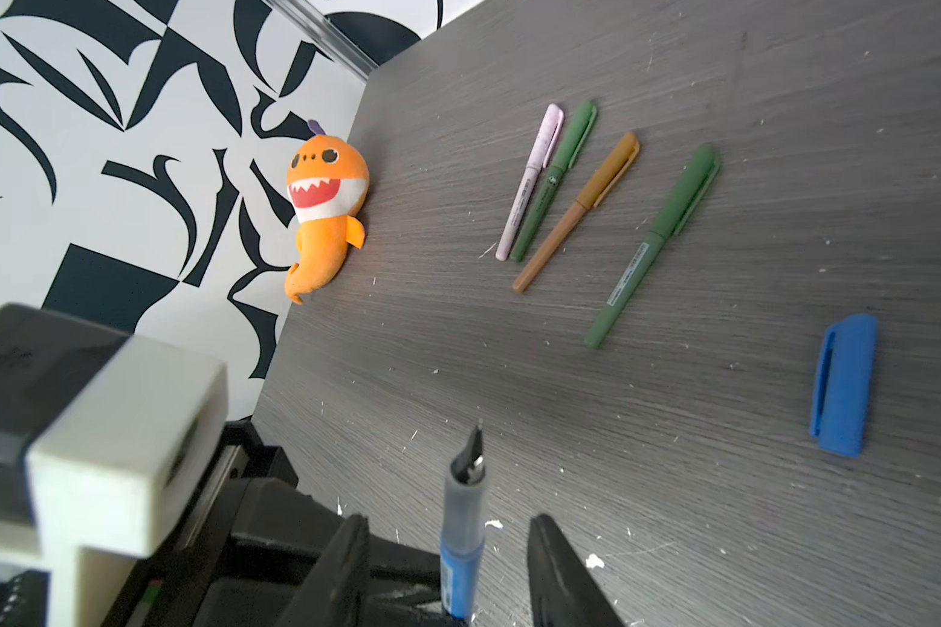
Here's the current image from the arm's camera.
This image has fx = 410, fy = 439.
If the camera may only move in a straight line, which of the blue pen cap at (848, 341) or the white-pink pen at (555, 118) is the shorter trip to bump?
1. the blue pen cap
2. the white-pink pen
1

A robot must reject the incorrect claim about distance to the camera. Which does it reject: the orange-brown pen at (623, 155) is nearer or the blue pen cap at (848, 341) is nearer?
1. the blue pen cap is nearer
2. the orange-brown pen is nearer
2

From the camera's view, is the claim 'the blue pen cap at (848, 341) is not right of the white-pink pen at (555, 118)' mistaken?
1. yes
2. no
1

